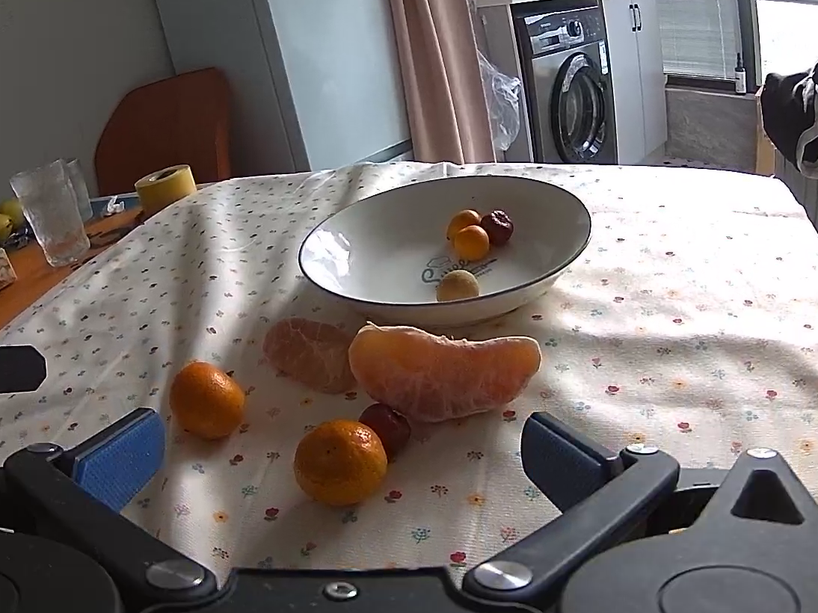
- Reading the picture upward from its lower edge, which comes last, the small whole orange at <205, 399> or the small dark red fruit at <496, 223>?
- the small dark red fruit
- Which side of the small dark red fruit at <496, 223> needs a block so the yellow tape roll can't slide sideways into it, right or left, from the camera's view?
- left
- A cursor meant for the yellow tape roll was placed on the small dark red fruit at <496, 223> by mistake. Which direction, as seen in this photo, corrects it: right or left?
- left
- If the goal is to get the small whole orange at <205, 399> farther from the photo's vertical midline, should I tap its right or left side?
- right
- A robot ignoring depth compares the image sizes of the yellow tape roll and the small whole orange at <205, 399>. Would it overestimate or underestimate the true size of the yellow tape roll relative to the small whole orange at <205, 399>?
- underestimate
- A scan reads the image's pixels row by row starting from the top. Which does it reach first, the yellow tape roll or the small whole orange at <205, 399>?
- the yellow tape roll
